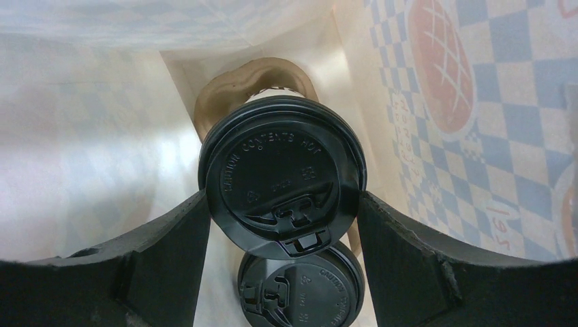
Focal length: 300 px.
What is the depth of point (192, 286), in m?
0.115
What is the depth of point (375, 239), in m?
0.116
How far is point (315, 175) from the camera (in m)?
0.143
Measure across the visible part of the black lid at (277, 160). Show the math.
Actual size ~ 8.4 cm
Edge pixels: (252, 101), (317, 251)
Size in pixels = sqrt((317 - 252)**2 + (251 - 101)**2) = 163 px
